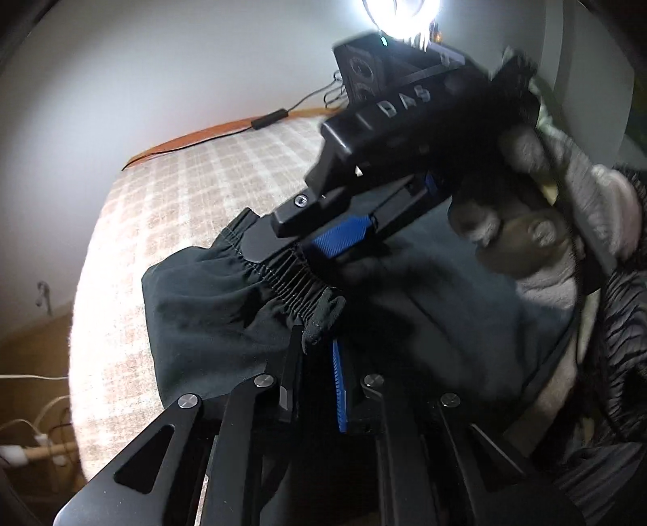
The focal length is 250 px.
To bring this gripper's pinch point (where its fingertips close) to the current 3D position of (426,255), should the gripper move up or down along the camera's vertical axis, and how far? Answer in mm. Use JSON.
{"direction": "up", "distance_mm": 43}

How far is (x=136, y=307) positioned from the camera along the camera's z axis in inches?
5.43

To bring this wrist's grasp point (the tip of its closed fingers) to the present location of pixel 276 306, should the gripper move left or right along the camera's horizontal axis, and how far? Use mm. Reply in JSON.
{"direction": "left", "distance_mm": 22}

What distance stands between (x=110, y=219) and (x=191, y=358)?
22.7cm

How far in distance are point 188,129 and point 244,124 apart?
0.372 ft

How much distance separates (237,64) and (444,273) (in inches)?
18.65

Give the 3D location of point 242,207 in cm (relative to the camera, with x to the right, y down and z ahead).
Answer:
(-6.8, -5.3, 20.7)

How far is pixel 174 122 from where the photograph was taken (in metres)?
0.35

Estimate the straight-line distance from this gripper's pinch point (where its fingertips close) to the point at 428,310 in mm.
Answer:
67

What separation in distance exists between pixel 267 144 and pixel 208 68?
0.23m

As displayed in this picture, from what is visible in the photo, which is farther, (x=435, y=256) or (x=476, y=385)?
(x=435, y=256)

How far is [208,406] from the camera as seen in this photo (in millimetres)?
63

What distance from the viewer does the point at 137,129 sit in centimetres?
31.5

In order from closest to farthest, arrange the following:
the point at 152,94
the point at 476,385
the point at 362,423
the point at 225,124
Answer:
the point at 362,423
the point at 476,385
the point at 152,94
the point at 225,124

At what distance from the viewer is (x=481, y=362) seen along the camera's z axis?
0.379ft

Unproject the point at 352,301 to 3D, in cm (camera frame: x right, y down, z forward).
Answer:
(1.9, 1.9, 14.1)

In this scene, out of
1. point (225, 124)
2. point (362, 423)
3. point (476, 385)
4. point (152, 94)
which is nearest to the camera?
point (362, 423)

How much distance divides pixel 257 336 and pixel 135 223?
0.19m

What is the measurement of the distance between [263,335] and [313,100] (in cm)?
50.5

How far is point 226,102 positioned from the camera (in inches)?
14.60

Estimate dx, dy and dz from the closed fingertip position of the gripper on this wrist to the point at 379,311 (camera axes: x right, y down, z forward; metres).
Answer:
(0.034, -0.010, 0.007)

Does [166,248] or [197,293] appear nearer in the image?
[197,293]

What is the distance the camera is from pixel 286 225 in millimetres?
97

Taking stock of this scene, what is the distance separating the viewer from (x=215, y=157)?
27.8 cm

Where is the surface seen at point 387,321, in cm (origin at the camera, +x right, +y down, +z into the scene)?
(3.8, 3.0, 13.4)

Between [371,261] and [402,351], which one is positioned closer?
[402,351]

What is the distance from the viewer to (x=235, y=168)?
25.5 cm
